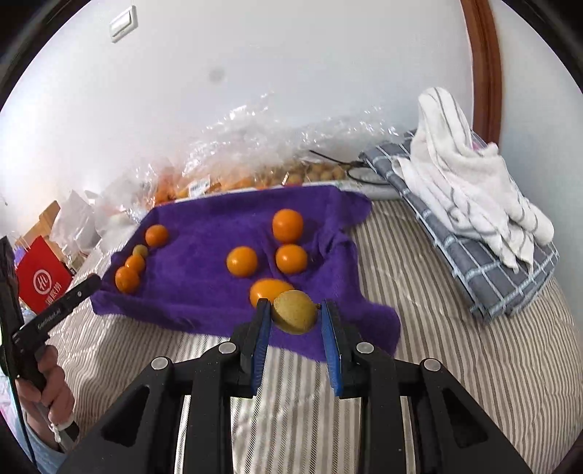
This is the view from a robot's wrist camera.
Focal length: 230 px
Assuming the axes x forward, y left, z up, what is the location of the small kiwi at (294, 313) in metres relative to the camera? (0.111, 0.001, -0.033)
